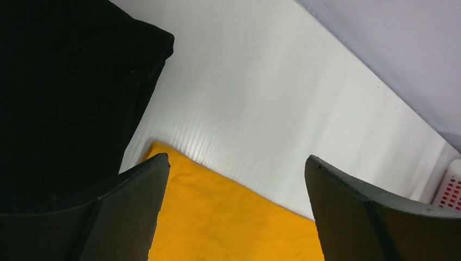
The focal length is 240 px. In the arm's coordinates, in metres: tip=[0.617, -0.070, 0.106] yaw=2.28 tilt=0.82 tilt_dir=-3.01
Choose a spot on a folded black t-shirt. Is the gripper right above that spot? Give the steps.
Folded black t-shirt: at (65, 98)
Going straight down, the gripper lands at: (193, 137)
Error right in the picture ~ -0.089 m
Error up in the picture ~ 0.039 m
Picture right, in the arm's axes = (cos(yaw), sin(yaw)) = (cos(2.28), sin(2.28)) = (-0.651, 0.759)
Picture up, in the arm's axes = (-sin(yaw), cos(yaw)) = (-0.759, -0.651)
Move = error right * picture right + error up * picture up = -0.089 * (-0.651, 0.759) + 0.039 * (-0.759, -0.651) = (0.028, -0.093) m
Goal = tip + move = (0.617, -0.070) + (0.028, -0.093) = (0.645, -0.163) m
Length of the move = sqrt(0.028**2 + (-0.093)**2) = 0.097 m
Lined up (within 0.02 m)? 0.097 >= 0.02, so no
